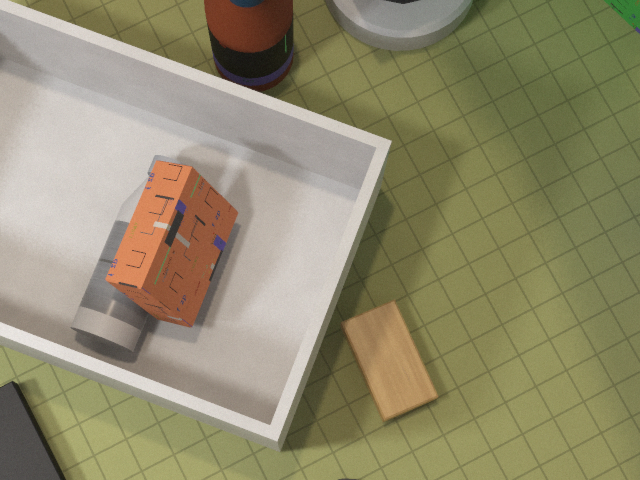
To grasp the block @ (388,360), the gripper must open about 0.04m.
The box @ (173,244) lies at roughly 0.87m from the camera.
